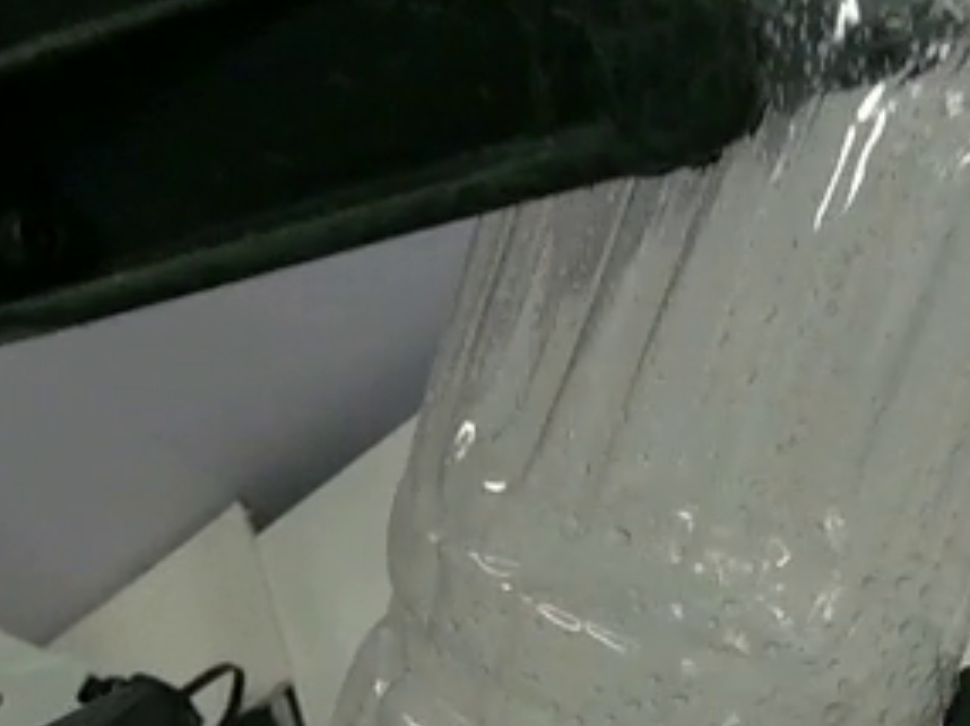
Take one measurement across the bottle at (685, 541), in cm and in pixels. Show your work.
Real span ≈ 6.0 cm
Edge pixels: (411, 449), (967, 636)
Span in the image = √((967 - 411)² + (636 - 449)²) = 587 px
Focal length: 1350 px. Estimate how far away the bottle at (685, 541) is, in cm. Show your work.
Depth = focal length × real span / span in the image = 1350 × 6.0 / 587 = 13.8 cm
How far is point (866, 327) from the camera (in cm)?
11.8
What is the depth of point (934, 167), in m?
0.112
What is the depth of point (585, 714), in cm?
13.6
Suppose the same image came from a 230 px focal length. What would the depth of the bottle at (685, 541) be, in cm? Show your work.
Depth = focal length × real span / span in the image = 230 × 6.0 / 587 = 2.4 cm
